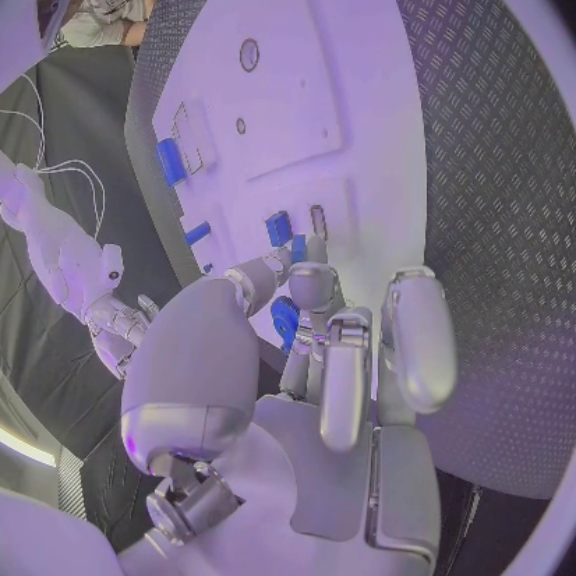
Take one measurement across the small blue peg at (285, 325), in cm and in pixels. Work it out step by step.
Actual size ≈ 7.4 cm
Opposite edges: (285, 296), (285, 353)
Size in pixels = 353 - 296 = 57 px
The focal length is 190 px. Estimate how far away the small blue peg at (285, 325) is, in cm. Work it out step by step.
Distance from the camera = focal length * actual size / size in pixels = 190 * 7.4 / 57 = 24.7 cm
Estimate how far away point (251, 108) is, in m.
0.13
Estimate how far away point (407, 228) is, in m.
0.10
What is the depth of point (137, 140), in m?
0.37
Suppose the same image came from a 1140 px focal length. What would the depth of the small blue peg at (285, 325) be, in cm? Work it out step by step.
Distance from the camera = focal length * actual size / size in pixels = 1140 * 7.4 / 57 = 148.0 cm
